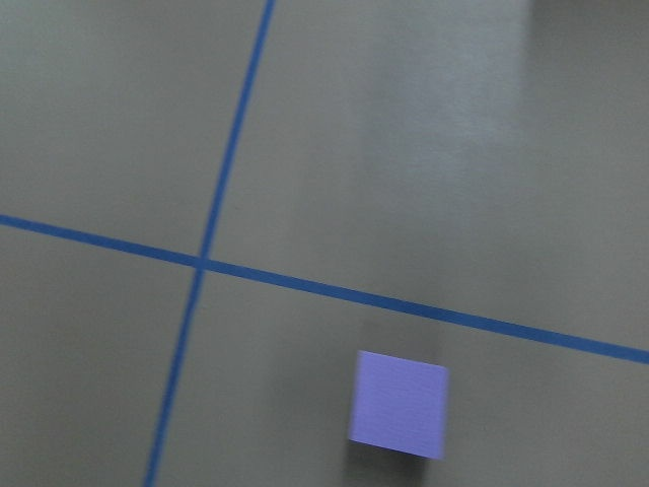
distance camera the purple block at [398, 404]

0.323 m

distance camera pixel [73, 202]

0.463 m

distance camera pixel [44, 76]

0.502 m

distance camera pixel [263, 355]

0.403 m

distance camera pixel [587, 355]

0.367 m

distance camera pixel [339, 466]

0.375 m

